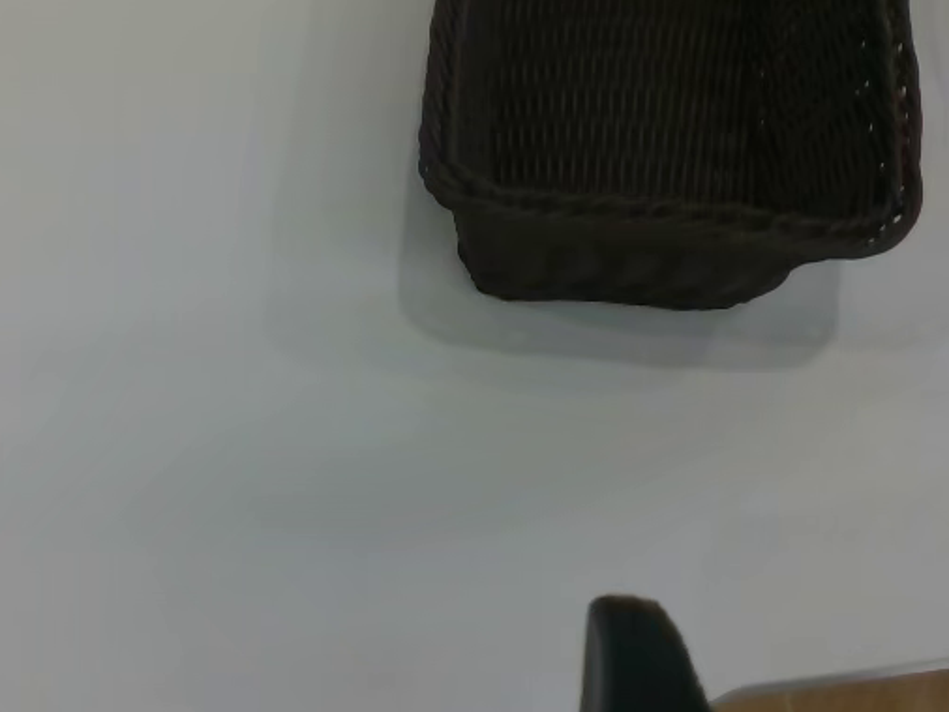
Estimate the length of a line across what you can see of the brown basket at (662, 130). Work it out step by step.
Real span ≈ 19.6 cm
Edges: (421, 131), (919, 131)
Span in pixels = 919 − 421 = 498 px
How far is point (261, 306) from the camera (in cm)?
55.1
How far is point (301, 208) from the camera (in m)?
0.575
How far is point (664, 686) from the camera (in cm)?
10.4
